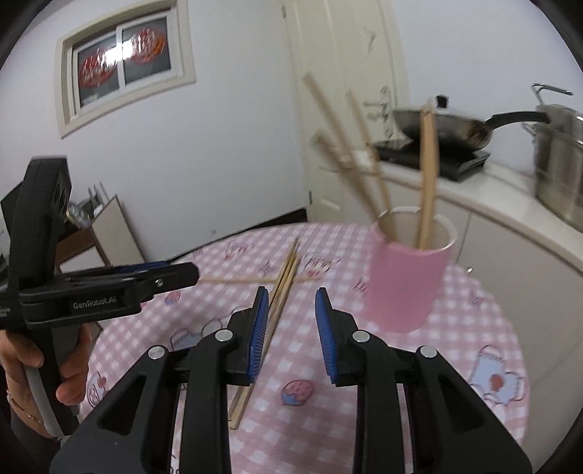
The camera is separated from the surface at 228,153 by 57.1 inches.
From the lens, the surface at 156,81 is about 40.0 inches away.
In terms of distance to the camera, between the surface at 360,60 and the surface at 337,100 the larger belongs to the surface at 337,100.
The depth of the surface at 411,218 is 8.3 inches.
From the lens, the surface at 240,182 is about 62.2 inches away.
